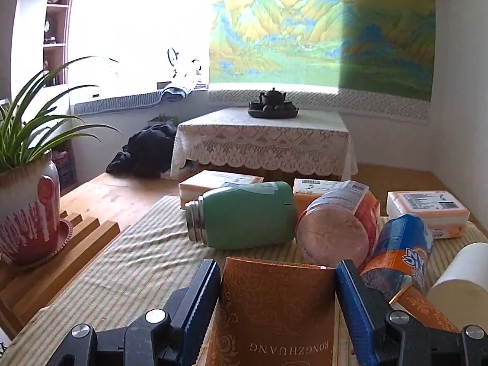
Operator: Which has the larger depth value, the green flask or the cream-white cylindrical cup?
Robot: the green flask
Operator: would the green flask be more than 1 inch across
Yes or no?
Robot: yes
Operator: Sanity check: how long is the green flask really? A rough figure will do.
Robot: roughly 5 inches
